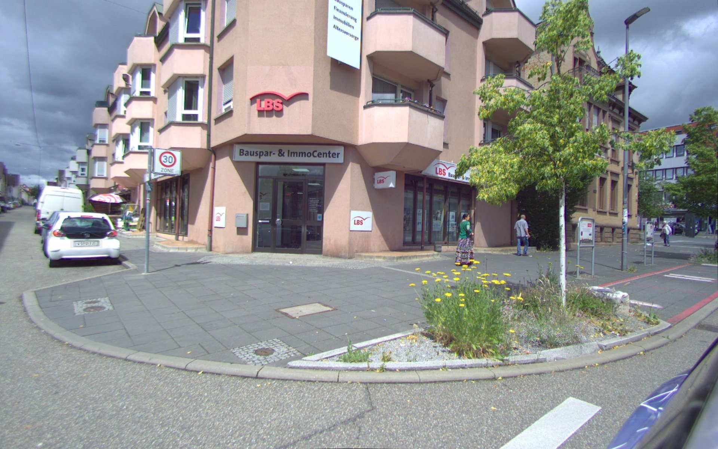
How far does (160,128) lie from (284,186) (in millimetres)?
5248

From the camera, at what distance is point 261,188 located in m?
14.6

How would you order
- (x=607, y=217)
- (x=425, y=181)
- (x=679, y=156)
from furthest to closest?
(x=679, y=156) → (x=607, y=217) → (x=425, y=181)

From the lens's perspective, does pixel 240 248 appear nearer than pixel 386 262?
No

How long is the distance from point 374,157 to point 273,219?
5.18 meters

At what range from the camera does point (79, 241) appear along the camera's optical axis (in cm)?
1015

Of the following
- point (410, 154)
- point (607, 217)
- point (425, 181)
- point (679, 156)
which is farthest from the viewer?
point (679, 156)

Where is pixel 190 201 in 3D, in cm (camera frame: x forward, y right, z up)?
(1537, -680, 73)

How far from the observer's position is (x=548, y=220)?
18367mm

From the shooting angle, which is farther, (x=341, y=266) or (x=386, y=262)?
(x=386, y=262)

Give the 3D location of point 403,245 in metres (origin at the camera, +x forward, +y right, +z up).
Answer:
(13.74, 1.83, -0.89)

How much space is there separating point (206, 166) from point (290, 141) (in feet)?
13.0

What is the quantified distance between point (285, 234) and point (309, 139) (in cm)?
626

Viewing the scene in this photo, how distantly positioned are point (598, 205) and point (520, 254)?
11.1 m

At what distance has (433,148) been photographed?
40.1ft

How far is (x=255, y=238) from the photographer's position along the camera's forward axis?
1239cm

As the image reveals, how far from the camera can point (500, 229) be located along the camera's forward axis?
18411mm

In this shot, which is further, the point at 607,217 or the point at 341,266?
the point at 607,217

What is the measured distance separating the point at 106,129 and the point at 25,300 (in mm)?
31536

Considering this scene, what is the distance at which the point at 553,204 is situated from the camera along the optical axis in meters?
18.2

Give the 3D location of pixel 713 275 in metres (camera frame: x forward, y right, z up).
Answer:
(10.87, 10.51, -1.57)

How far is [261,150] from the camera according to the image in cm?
1209

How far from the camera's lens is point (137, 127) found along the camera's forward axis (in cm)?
1954
